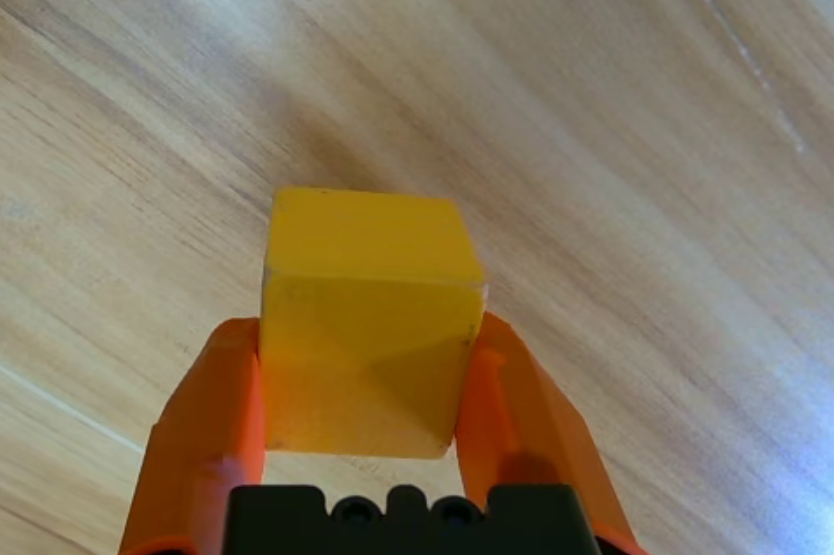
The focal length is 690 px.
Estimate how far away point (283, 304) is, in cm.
12.1
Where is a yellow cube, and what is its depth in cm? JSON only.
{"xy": [373, 287], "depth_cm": 11.8}
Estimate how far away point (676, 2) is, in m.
0.145
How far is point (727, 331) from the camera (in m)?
0.192
